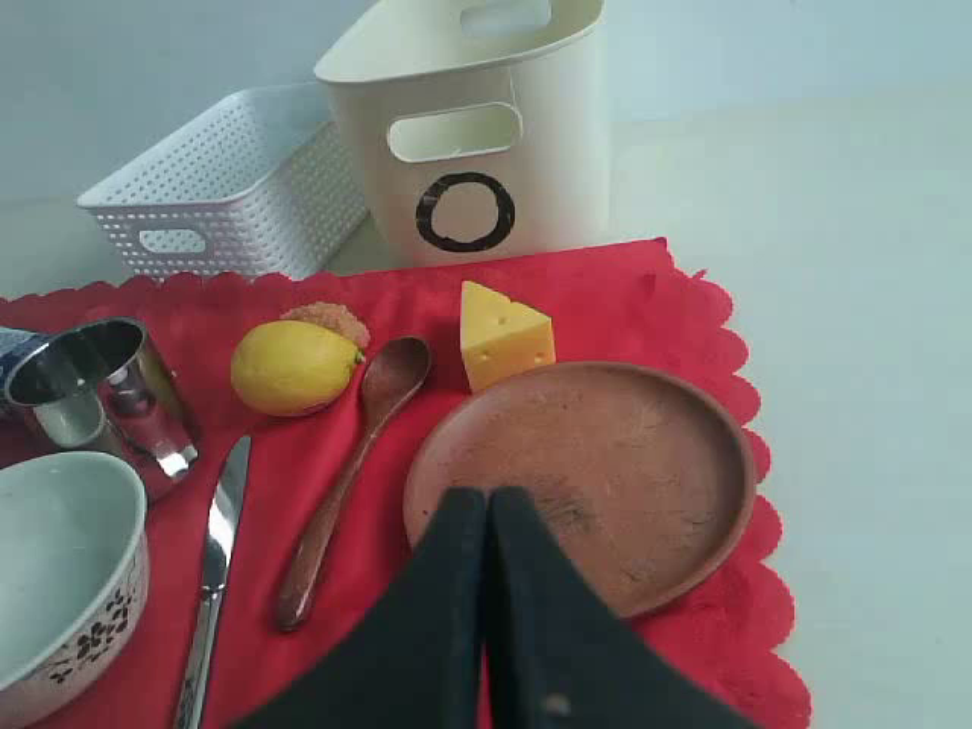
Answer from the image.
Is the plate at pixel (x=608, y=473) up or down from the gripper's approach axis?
down
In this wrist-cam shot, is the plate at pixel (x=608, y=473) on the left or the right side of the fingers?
right
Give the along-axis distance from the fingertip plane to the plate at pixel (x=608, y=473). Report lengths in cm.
18.7
